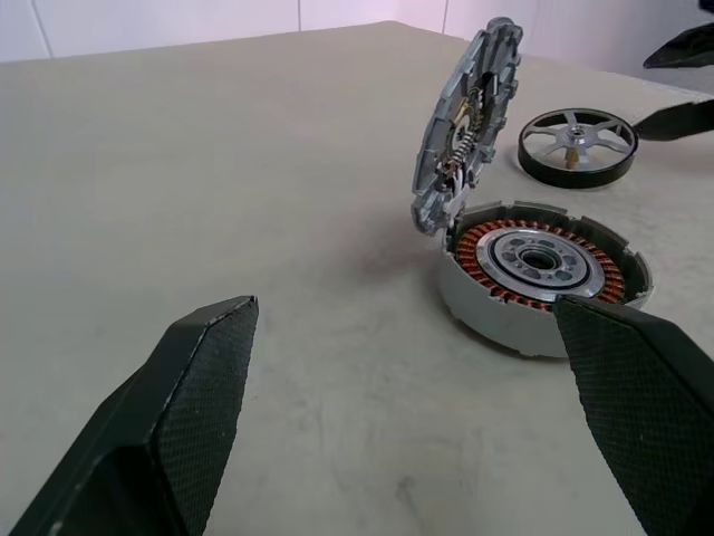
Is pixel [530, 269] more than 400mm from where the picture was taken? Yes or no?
No
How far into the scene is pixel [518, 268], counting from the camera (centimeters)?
About 16.3cm
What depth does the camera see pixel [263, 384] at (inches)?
About 5.6in
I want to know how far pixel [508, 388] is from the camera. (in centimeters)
About 14.5cm
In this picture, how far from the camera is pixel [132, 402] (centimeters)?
About 5.9cm
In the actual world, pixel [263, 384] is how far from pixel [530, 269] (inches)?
About 4.1in
